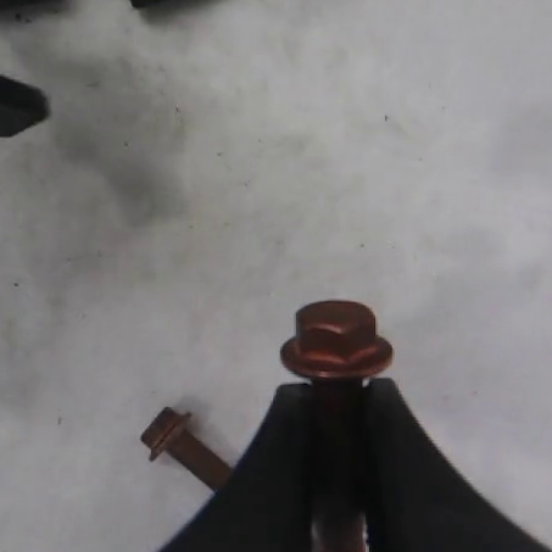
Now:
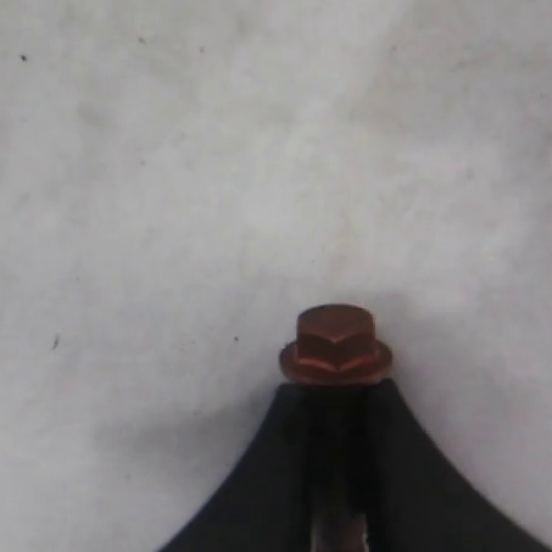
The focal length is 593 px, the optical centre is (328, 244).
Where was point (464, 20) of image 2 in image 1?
[216, 198]
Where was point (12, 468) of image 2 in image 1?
[45, 496]
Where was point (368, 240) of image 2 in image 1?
[203, 313]
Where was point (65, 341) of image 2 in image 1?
[60, 413]
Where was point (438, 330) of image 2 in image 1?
[253, 349]
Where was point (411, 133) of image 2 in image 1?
[208, 255]
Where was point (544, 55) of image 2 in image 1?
[258, 202]
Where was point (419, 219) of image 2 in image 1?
[225, 295]
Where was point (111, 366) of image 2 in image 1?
[86, 420]
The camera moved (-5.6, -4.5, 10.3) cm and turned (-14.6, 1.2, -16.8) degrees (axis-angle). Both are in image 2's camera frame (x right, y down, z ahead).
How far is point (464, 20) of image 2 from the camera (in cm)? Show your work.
In image 1: (216, 198)
Lens distortion: small
Without the rotation = (216, 198) rotated by (14.6, -1.2, 16.8) degrees = (238, 6)
Parallax in x = 238 - 464 = -226 px
Pixels from centre = 238 - 328 = -90 px
Depth = (focal length * move right - pixels from centre * move ahead) / parallax = (593 * (-5.6) - (-90) * 10.3) / (-226) = (-3320.8 - (-927)) / (-226) = -2393.8 / (-226) = 10.6 cm
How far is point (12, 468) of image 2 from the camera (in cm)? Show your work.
In image 1: (45, 496)
Lens distortion: small
Without the rotation = (45, 496) rotated by (14.6, -1.2, 16.8) degrees = (8, 248)
Parallax in y = 248 - 468 = -220 px
Pixels from centre = 248 - 244 = 4 px
Depth = (focal length * move down - pixels from centre * move ahead) / parallax = (593 * (-4.5) - 4 * 10.3) / (-220) = (-2668.5 - 41.2) / (-220) = -2709.7 / (-220) = 12.3 cm
